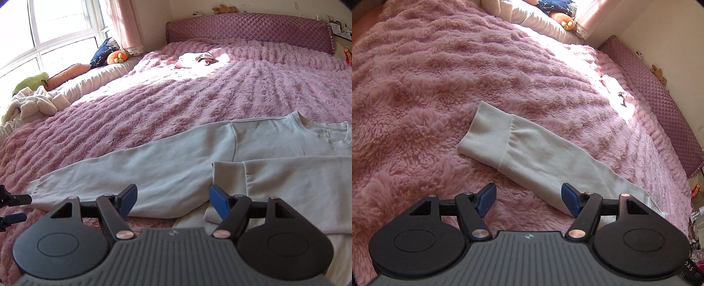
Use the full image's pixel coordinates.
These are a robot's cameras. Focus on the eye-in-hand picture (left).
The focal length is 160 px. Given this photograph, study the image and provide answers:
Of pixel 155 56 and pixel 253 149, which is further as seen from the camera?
pixel 155 56

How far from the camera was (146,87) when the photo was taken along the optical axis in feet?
2.413

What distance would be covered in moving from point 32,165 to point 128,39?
1.323 m

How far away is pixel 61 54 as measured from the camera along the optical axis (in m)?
1.380

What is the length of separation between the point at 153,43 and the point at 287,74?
1419 millimetres

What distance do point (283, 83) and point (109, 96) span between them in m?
0.798

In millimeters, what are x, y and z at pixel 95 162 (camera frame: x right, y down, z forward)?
(-161, 28, 319)

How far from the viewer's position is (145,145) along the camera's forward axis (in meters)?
0.335

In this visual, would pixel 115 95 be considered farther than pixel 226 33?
No

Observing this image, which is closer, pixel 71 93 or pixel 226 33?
pixel 71 93

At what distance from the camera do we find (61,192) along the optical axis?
0.860 feet

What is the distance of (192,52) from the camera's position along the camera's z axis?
1.339 meters

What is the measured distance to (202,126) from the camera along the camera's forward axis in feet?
1.123

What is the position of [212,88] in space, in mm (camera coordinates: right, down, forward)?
(147, -224, 575)

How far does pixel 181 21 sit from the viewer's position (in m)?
1.556

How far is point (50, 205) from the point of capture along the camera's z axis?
23.5cm

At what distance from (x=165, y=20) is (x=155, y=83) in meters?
1.528
